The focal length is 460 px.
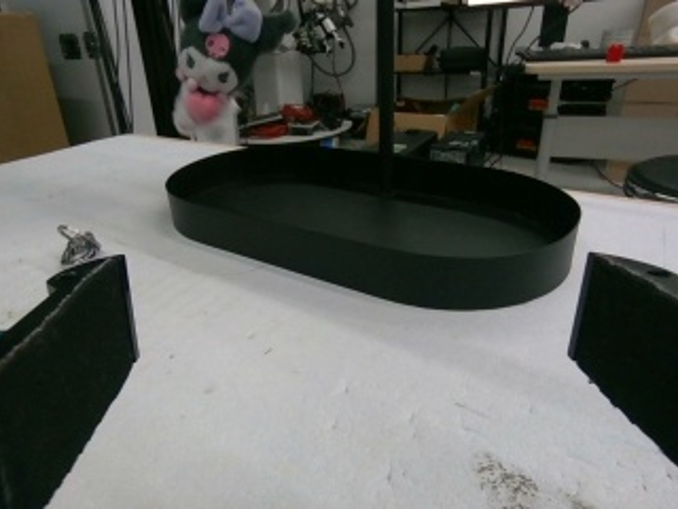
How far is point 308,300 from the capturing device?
0.802ft

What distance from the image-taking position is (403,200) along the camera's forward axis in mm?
365

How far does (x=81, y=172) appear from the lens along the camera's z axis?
0.489 m

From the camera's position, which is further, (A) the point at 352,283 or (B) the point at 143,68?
(B) the point at 143,68

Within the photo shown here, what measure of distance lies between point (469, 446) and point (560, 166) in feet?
8.988

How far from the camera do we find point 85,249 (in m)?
0.298

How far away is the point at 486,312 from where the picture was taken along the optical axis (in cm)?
23.0

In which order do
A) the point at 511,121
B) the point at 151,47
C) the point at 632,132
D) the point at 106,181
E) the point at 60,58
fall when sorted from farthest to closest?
1. the point at 511,121
2. the point at 60,58
3. the point at 632,132
4. the point at 151,47
5. the point at 106,181

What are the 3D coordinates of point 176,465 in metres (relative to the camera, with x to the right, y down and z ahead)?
(-0.055, 0.072, 0.152)

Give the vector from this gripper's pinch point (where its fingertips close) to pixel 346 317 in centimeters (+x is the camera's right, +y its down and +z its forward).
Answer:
(0.3, 2.3, 11.6)

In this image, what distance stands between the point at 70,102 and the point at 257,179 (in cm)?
218.8

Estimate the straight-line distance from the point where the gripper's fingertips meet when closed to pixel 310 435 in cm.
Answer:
7.7

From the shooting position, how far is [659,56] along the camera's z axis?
1256 mm

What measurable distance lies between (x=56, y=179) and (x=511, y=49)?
2.907 meters

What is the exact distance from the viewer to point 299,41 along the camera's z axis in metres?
2.649

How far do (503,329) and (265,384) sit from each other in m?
0.111

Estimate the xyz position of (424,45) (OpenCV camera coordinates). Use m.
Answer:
(0.538, -1.325, 2.964)

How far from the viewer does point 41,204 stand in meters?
0.397

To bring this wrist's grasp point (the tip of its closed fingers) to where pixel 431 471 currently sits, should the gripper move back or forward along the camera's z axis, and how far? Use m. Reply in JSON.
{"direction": "forward", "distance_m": 0.038}

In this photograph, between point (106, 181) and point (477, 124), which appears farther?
point (477, 124)

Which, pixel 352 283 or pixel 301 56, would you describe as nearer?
pixel 352 283

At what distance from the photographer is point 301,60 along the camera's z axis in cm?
322.6

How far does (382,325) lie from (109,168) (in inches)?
16.24

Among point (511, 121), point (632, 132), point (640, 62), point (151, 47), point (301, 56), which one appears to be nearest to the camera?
point (640, 62)

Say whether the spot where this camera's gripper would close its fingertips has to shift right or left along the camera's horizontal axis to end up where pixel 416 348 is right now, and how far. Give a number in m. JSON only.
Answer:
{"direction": "right", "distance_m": 0.034}

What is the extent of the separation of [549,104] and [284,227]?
164.7 centimetres

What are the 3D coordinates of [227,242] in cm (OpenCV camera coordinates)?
(-7.3, -0.8, 29.5)
